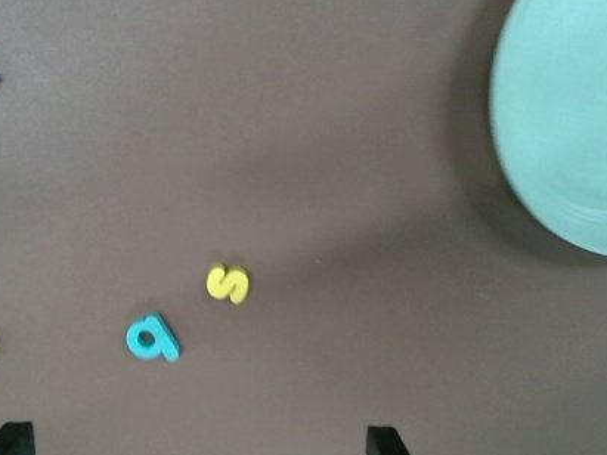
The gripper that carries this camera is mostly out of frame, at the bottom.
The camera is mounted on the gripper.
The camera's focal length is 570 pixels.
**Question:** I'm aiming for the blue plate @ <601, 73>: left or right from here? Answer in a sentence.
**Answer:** Relative to my fingers, the blue plate @ <601, 73> is on my right.

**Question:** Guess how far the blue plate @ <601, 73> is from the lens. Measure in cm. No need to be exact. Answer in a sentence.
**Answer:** From the lens, the blue plate @ <601, 73> is about 32 cm away.

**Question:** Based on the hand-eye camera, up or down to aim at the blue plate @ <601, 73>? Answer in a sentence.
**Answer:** In the wrist camera image, pointing straight at the blue plate @ <601, 73> requires the gripper to move up.

